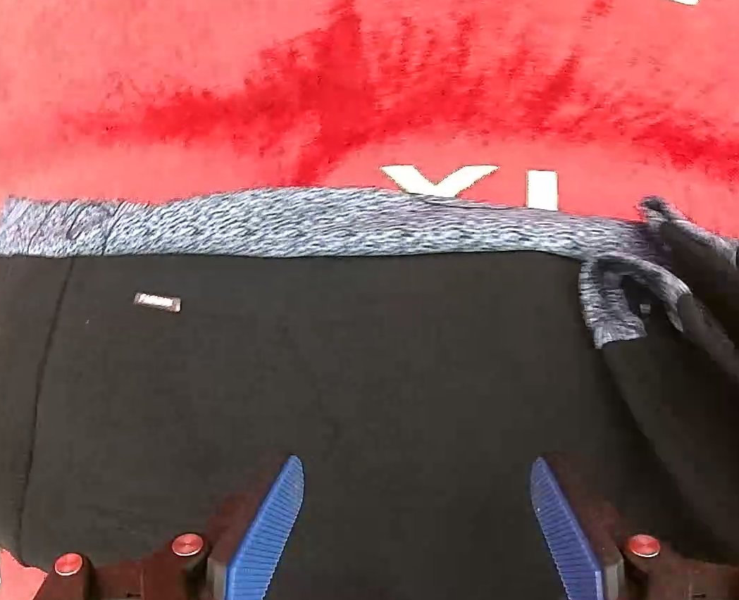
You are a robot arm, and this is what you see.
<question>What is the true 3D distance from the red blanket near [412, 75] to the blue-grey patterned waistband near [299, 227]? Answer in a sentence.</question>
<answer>Measured point to point, the red blanket near [412, 75] and the blue-grey patterned waistband near [299, 227] are 89 mm apart.</answer>
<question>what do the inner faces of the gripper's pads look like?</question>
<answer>ridged with fine lines</answer>
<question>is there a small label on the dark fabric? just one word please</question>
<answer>yes</answer>
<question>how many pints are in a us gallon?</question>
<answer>8 pints</answer>
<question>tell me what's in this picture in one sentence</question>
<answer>a dark garment with a speckled grey-blue band lies on a red fuzzy cloth, with a gripper's two blue-padded fingers reaching in from the bottom.</answer>
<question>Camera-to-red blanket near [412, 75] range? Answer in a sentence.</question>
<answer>The distance between the lens and the red blanket near [412, 75] is 186 mm.</answer>
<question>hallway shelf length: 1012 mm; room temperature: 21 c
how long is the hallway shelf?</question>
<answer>the hallway shelf is 1012 mm long.</answer>
